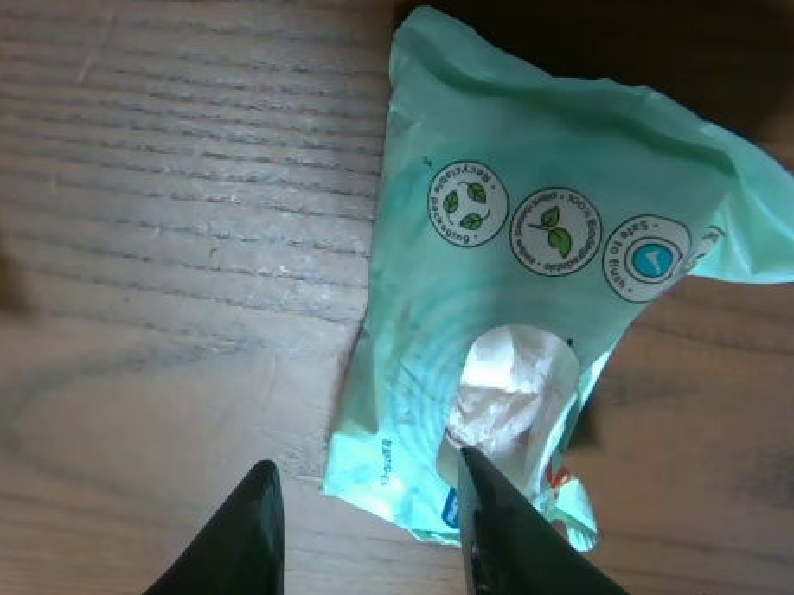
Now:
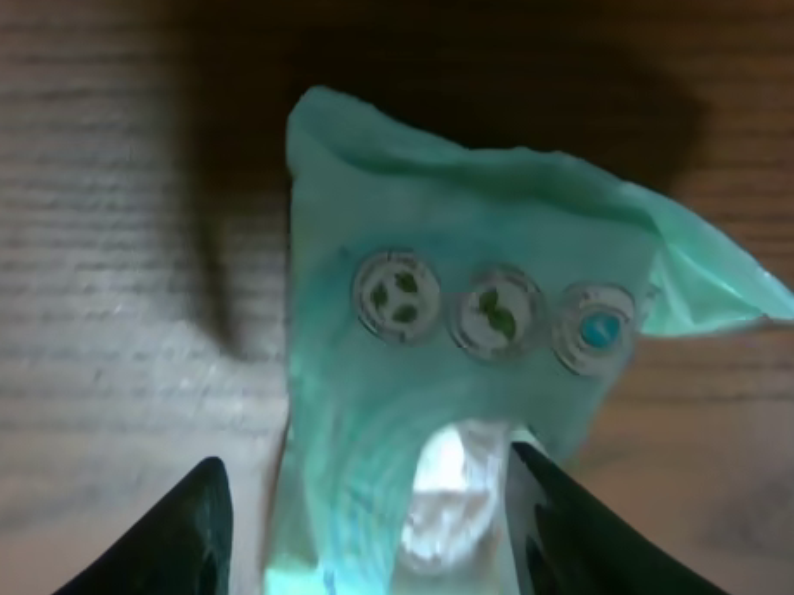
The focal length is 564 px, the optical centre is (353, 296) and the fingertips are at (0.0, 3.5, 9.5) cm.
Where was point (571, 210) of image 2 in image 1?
[649, 144]
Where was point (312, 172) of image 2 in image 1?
[408, 86]
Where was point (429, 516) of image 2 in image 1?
[477, 407]
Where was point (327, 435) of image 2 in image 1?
[395, 323]
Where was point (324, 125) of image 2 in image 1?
[423, 44]
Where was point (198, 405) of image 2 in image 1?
[292, 288]
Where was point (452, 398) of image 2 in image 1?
[504, 303]
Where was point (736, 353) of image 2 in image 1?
out of view
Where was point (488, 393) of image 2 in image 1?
[537, 303]
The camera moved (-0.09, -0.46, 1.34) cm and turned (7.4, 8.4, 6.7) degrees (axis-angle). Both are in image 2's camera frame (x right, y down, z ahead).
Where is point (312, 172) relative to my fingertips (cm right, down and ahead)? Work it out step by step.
In image 1: (408, 86)
Lens distortion: small
Without the rotation = (408, 86) rotated by (-7.4, -8.4, -6.7) degrees = (305, 166)
Parallax in x = 305 - 312 = -7 px, too small to triangulate
Estimated depth: about 8.9 cm
Right of the camera = (x - centre x) * depth / focal length = (312 - 353) * 8.9 / 564 = -0.6 cm
Down from the camera = (y - centre y) * depth / focal length = (172 - 296) * 8.9 / 564 = -2.0 cm
Offset = (right, down, depth) - fingertips = (-0.6, -2.0, 8.9) - (0.0, 3.5, 9.5) = (-0.6, -5.5, -0.6) cm
If I closed now, would that point be between the fingertips? no
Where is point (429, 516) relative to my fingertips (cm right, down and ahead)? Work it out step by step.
In image 1: (477, 407)
Lens distortion: small
Without the rotation = (477, 407) rotated by (-7.4, -8.4, -6.7) degrees = (412, 471)
Parallax in y = 471 - 516 = -45 px
Pixels from centre = 471 - 296 = 175 px
Depth = (focal length * move down - pixels from centre * move ahead) / parallax = (564 * (-0.46) - 175 * 1.34) / (-45) = (-259.44 - 234.5) / (-45) = -493.94 / (-45) = 11.0 cm
Right of the camera = (x - centre x) * depth / focal length = (429 - 353) * 11.0 / 564 = 1.5 cm
Down from the camera = (y - centre y) * depth / focal length = (516 - 296) * 11.0 / 564 = 4.3 cm
Offset = (right, down, depth) - fingertips = (1.5, 4.3, 11.0) - (0.0, 3.5, 9.5) = (1.5, 0.8, 1.5) cm
If I closed now, would that point be between the fingertips? maybe
